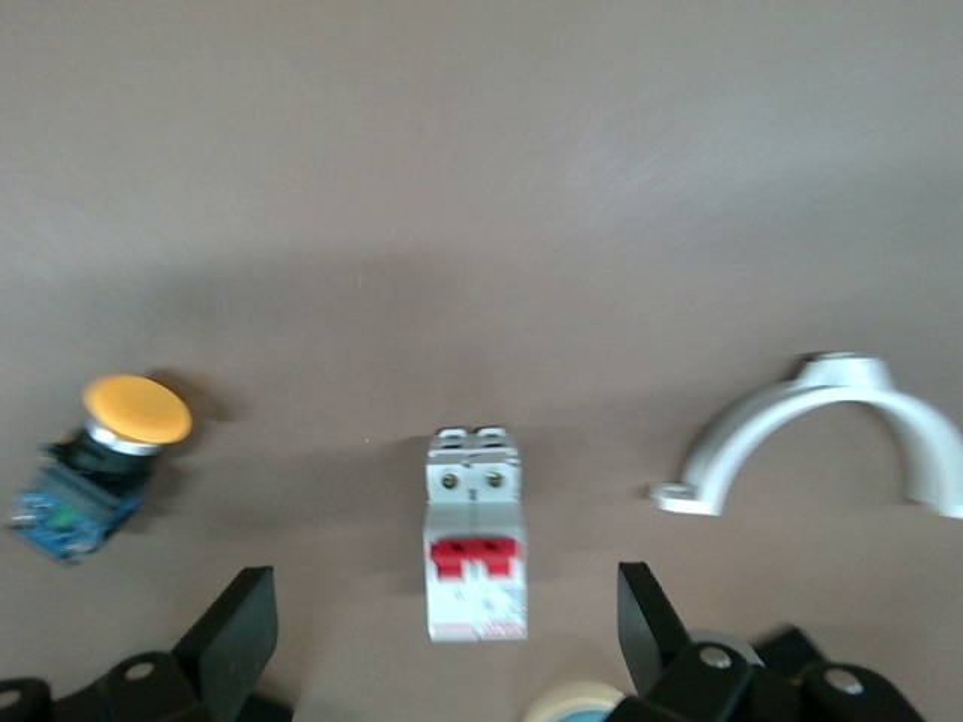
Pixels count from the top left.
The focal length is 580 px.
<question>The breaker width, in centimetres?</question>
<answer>3.7cm</answer>
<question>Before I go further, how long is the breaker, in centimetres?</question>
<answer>8.6cm</answer>
